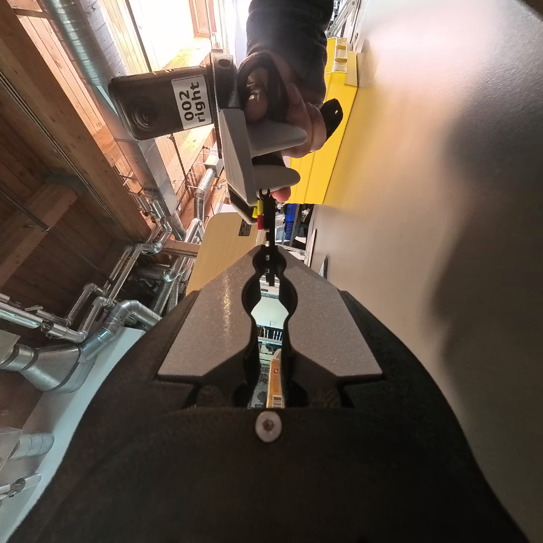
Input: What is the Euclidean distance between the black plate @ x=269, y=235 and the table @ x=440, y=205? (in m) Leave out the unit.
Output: 0.086
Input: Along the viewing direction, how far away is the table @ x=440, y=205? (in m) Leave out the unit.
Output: 0.113
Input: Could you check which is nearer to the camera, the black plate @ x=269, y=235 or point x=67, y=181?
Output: black plate @ x=269, y=235
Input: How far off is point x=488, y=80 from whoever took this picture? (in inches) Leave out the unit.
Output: 3.8
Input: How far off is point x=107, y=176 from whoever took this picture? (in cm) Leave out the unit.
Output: 257.6
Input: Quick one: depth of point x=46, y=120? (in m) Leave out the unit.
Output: 1.957
